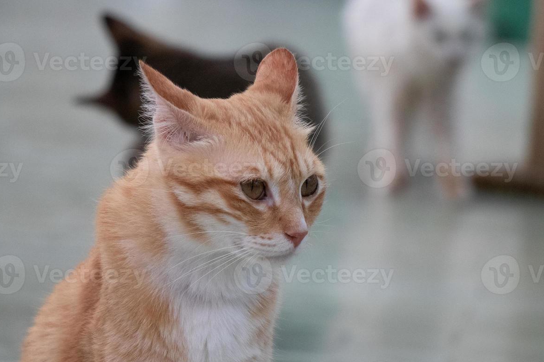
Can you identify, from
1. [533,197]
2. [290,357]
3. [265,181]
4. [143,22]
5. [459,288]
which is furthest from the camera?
[143,22]

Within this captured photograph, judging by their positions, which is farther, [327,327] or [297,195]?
[327,327]

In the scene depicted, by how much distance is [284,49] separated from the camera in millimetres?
2449

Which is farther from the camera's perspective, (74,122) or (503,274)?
(74,122)

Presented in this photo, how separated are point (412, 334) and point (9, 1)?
29.7 ft

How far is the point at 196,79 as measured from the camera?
4096 mm

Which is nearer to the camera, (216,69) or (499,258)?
(216,69)

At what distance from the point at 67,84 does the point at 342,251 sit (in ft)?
13.5

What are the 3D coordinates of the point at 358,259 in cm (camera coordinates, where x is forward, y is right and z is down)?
(505, 29, 27)

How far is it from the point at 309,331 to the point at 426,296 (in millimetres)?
628

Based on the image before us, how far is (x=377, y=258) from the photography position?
201 inches

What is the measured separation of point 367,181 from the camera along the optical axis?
6.71 m

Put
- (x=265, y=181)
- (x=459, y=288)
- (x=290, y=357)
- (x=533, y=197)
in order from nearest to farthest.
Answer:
(x=265, y=181) → (x=290, y=357) → (x=459, y=288) → (x=533, y=197)

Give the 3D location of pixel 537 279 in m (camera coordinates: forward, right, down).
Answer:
(4.91, 0.87, 0.32)

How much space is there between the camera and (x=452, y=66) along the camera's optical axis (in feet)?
21.5

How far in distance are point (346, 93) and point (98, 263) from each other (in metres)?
7.21

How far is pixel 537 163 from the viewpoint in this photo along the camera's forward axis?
21.9 ft

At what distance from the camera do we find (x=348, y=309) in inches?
175

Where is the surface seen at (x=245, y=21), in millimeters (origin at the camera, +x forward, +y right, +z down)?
(11754, -212, -1256)

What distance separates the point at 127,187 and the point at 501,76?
32.5ft

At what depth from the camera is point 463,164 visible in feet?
22.3

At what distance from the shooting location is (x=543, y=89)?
6.55 metres

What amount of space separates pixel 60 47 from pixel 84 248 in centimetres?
473
